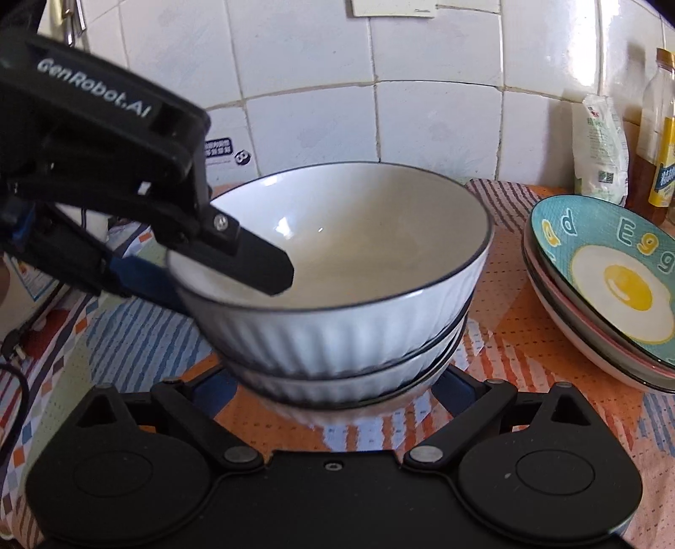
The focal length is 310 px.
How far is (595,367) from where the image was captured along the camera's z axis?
0.149m

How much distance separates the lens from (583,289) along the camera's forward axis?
17.2cm

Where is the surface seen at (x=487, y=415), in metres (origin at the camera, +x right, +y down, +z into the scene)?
(0.040, 0.032, 0.070)

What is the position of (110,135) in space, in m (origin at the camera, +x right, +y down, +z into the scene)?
(-0.047, -0.033, 0.048)

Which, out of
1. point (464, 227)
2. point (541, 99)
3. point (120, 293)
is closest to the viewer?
point (464, 227)

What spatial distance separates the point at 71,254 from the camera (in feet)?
0.332

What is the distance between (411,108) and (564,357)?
296 millimetres

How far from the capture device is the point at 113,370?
0.197 meters

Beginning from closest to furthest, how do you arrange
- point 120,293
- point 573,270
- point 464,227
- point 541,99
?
point 464,227 → point 120,293 → point 573,270 → point 541,99

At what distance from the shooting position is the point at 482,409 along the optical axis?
0.240 feet

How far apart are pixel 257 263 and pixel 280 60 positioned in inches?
11.94

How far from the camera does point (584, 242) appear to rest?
0.683 feet

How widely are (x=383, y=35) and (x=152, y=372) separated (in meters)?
0.382

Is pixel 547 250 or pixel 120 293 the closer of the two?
pixel 120 293

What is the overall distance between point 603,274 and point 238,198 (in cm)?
26.1

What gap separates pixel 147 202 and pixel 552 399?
124mm

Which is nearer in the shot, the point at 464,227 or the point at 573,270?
the point at 464,227

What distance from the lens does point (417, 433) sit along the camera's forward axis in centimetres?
14.7

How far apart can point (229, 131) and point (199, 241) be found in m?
0.321

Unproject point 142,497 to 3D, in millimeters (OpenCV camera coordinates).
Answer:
(-33, 36, 39)

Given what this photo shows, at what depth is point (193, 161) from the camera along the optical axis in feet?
0.213

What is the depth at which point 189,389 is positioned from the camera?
0.306 feet

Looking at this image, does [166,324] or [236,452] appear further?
[166,324]
